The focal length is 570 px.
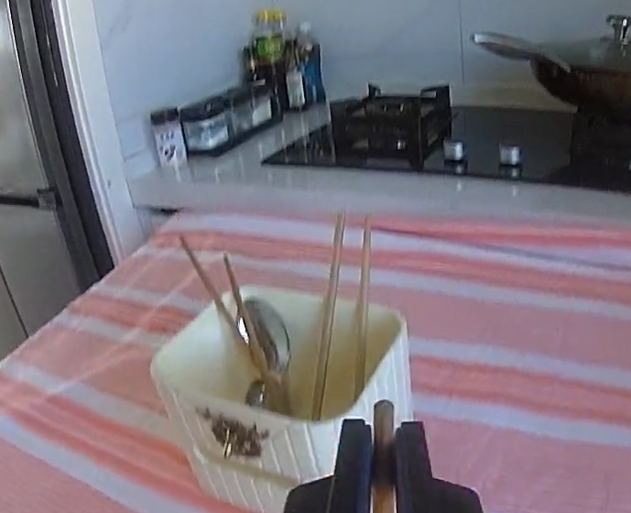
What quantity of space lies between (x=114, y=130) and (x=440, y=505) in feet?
3.288

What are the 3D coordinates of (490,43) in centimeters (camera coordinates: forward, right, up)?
(62.7, 20.7, 26.2)

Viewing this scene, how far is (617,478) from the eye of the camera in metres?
0.360

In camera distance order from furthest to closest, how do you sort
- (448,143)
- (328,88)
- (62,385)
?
(328,88) → (448,143) → (62,385)

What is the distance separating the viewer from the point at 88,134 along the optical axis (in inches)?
36.30

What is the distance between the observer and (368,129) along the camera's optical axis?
99.9cm

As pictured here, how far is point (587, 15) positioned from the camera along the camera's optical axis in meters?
0.998

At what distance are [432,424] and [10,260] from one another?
1.249 m

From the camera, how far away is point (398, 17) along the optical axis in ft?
3.960

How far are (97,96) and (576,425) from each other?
2.934 feet

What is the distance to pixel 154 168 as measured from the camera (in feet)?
3.473

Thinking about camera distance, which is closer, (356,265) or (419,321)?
(419,321)

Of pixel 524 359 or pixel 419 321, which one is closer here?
pixel 524 359

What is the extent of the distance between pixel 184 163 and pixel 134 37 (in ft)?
0.875

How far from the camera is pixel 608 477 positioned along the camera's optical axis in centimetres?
36.3

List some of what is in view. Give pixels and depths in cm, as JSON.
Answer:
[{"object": "holder", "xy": [298, 459], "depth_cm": 33.3}]

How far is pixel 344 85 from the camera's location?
1.349 meters

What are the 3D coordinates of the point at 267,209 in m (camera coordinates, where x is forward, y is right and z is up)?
(0.863, -0.074, 0.072)
